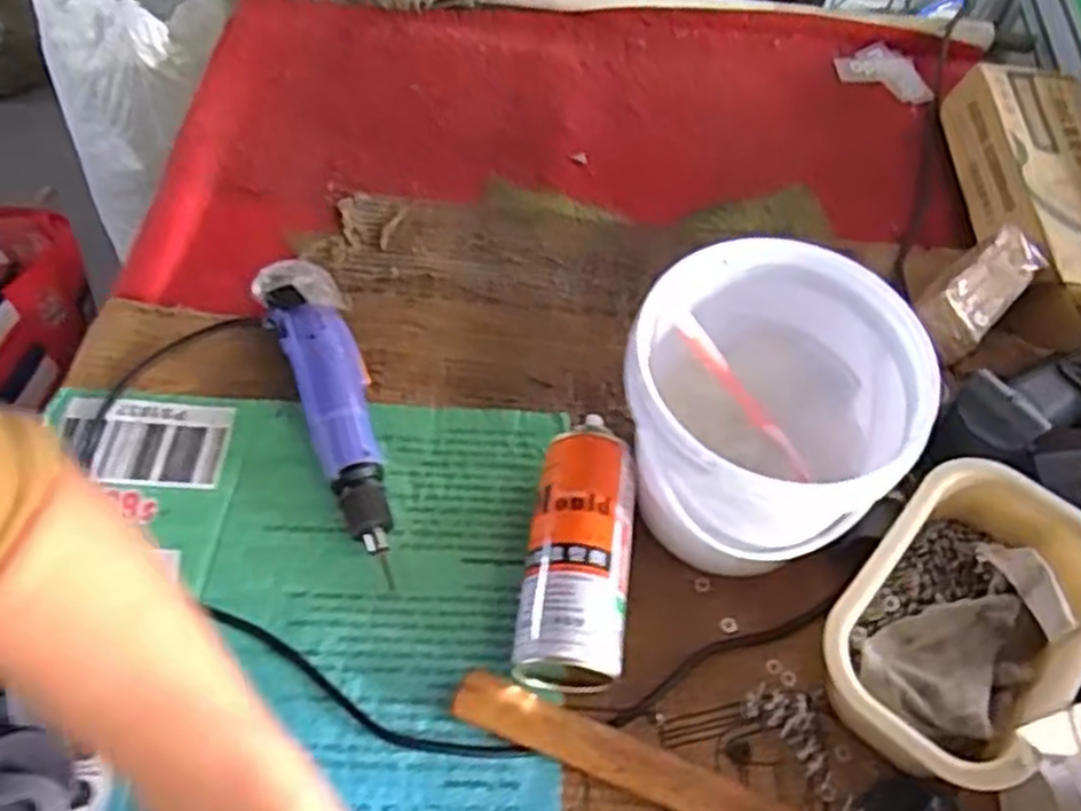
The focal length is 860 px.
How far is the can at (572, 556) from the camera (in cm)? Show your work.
Opposite edges: (584, 425), (563, 691)
True size ≈ 17.8 cm
Size in pixels = sqrt((584 - 563)^2 + (691 - 425)^2) = 267 px
Depth = focal length * true size / size in pixels = 860 * 17.8 / 267 = 57.3 cm
